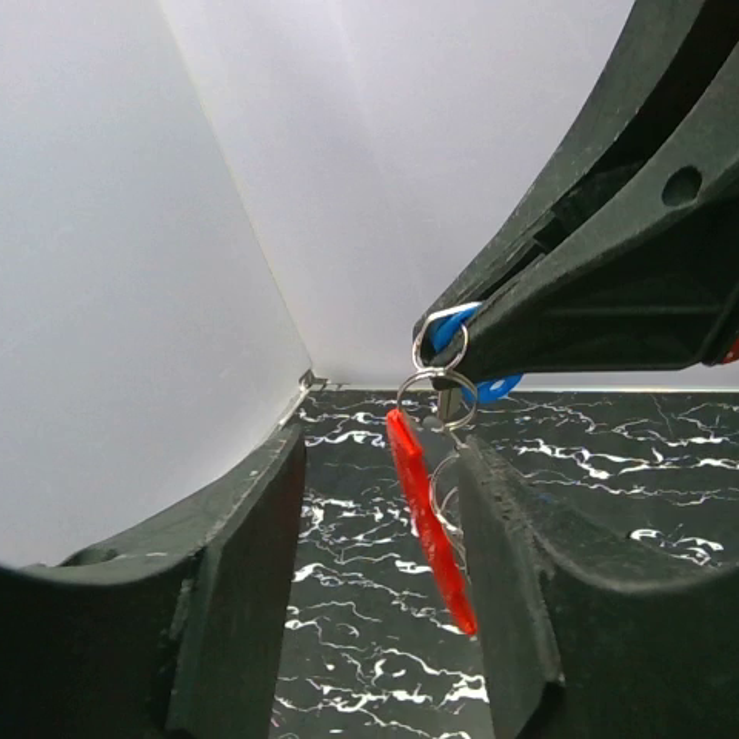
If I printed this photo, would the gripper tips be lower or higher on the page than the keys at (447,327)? lower
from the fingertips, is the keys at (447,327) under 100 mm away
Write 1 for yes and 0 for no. 1
